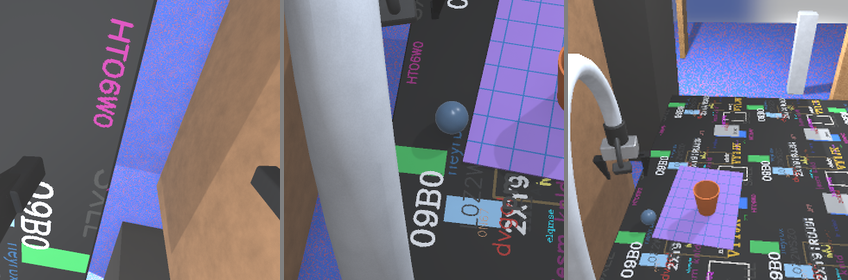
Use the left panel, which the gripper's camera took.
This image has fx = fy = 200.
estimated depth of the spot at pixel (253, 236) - 380 mm
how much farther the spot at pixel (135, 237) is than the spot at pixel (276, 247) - 800 mm
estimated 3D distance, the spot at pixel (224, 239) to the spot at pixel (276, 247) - 138 mm
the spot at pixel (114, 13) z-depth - 107 mm
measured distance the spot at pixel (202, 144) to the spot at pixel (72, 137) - 578 mm
